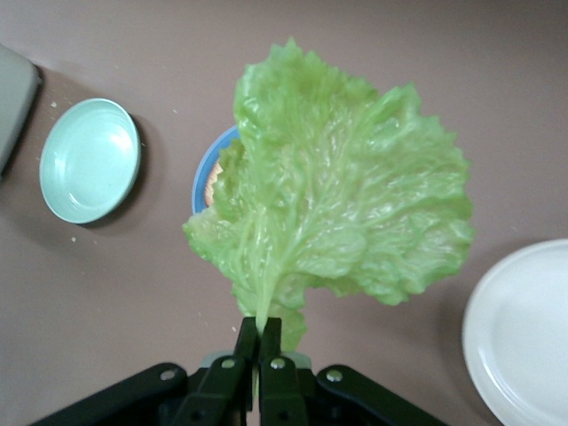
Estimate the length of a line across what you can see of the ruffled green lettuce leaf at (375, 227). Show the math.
Real size ≈ 10.6 cm
Edge pixels: (222, 169), (463, 261)
Size in the image = √((463 - 222)² + (261 - 169)²) = 258 px
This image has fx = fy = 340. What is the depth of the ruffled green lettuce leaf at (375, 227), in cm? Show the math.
Distance from the camera = focal length · real size / size in the image = 340 · 10.6 / 258 = 14.0 cm
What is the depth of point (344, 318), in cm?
39.4
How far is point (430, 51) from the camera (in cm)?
40.7
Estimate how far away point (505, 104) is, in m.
0.373
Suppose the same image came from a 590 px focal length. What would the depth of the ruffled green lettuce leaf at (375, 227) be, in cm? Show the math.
Distance from the camera = focal length · real size / size in the image = 590 · 10.6 / 258 = 24.2 cm
